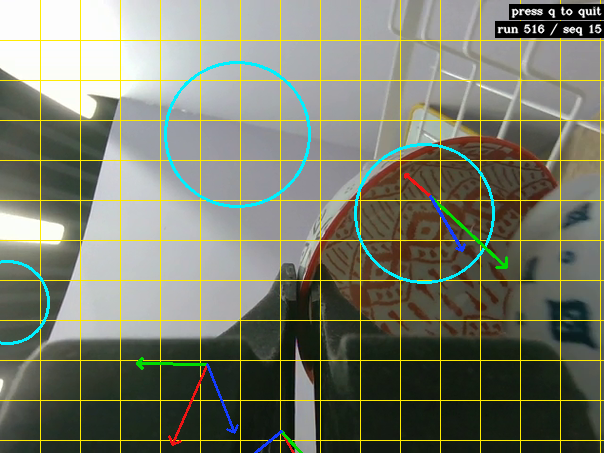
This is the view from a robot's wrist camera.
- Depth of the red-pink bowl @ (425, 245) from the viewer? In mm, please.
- 175 millimetres
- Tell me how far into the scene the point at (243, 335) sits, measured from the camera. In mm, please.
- 78 millimetres
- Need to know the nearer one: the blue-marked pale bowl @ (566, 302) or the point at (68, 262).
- The blue-marked pale bowl @ (566, 302)
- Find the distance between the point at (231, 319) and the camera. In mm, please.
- 824 millimetres
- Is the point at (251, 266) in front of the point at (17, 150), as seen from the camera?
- Yep
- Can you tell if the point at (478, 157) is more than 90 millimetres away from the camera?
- Yep
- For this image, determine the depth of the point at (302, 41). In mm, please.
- 453 millimetres
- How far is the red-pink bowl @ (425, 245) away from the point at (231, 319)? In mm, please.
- 712 millimetres
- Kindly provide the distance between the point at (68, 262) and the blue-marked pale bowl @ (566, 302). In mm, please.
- 2797 millimetres
